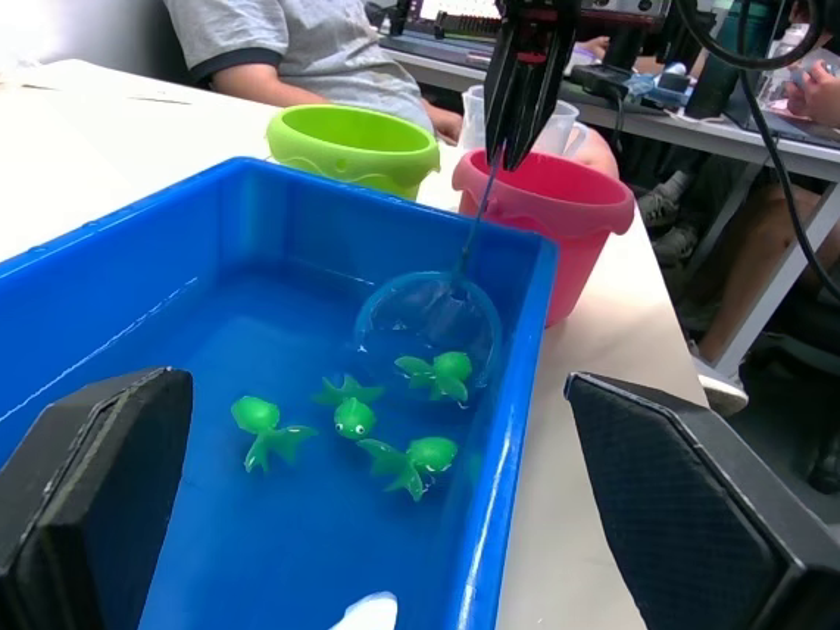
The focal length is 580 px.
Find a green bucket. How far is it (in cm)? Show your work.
Location: (367, 162)
Endpoints: (270, 123), (438, 166)
Size in the image = sqrt((438 - 270)^2 + (166 - 123)^2) = 173 px
Physical size: about 11.2 cm
Depth = focal length * physical size / size in the image = 580 * 11.2 / 173 = 37.5 cm
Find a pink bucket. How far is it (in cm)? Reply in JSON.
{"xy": [580, 206], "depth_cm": 32.1}
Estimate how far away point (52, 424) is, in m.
0.068
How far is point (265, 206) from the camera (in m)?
0.350
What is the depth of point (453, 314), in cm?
31.7
